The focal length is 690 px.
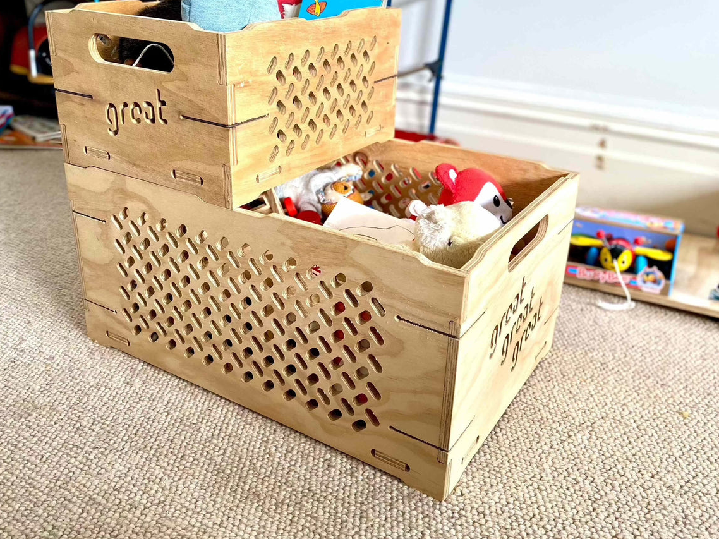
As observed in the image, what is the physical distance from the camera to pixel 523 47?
5.29 feet

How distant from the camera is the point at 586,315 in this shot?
50.3 inches

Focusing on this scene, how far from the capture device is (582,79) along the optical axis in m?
1.57

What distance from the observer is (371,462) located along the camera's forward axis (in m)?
0.89

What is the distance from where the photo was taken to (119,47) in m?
0.93

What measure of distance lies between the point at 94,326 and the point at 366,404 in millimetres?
507

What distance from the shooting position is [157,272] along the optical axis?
98cm

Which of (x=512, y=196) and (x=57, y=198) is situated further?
(x=57, y=198)

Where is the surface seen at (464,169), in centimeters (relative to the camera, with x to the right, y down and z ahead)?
(16, -16, 108)

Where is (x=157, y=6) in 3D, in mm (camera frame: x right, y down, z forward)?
(-288, -375, 959)

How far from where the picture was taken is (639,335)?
1.22m

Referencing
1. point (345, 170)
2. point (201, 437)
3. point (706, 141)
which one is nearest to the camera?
point (201, 437)

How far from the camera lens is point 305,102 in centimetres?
91

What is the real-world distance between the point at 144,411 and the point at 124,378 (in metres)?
0.09

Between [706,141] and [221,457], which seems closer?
[221,457]

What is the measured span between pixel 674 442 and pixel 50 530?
31.4 inches

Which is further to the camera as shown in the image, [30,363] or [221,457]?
[30,363]

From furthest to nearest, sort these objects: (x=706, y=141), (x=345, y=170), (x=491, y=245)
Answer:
1. (x=706, y=141)
2. (x=345, y=170)
3. (x=491, y=245)

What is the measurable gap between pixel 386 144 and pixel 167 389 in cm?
52

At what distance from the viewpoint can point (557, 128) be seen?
1.62 meters

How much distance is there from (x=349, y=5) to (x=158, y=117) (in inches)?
14.7

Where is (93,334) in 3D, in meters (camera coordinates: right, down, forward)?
(-0.43, 0.11, 1.11)

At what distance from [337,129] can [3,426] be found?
616mm
